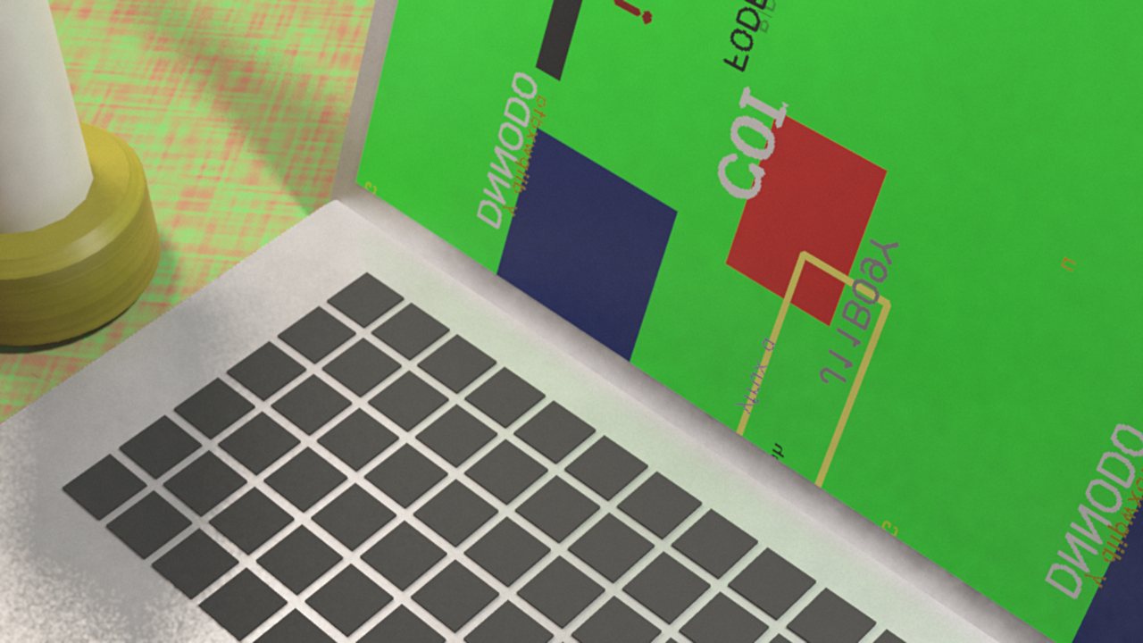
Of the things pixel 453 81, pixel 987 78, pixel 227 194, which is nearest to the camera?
pixel 987 78

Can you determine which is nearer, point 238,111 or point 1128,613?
point 1128,613

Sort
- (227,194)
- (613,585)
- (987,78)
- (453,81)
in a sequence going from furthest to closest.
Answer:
(227,194), (453,81), (613,585), (987,78)

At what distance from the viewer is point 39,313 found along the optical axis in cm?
56.7

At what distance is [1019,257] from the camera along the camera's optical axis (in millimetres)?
460

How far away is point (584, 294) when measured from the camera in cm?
54.8

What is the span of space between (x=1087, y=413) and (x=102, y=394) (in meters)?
0.268

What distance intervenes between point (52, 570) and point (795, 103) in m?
0.225

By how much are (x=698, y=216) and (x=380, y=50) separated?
4.76 inches

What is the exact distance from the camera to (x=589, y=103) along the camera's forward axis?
533mm

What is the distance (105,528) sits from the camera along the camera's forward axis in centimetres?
51.7

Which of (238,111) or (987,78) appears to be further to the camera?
(238,111)

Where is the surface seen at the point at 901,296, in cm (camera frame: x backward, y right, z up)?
(-48.3, 8.1, 0.6)

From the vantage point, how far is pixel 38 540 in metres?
0.514

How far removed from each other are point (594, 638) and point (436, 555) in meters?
0.048

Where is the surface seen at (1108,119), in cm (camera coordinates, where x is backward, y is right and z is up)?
(-43.9, 12.0, 4.5)

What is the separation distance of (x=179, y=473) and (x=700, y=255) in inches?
5.96

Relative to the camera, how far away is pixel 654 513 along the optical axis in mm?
516

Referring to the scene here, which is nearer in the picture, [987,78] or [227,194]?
[987,78]

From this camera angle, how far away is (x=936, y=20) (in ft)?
1.513

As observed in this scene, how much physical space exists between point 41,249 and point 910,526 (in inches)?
10.02

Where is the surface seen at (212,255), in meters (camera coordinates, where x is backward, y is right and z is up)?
(-0.606, -0.111, 0.020)

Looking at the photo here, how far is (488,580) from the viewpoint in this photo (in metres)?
0.503
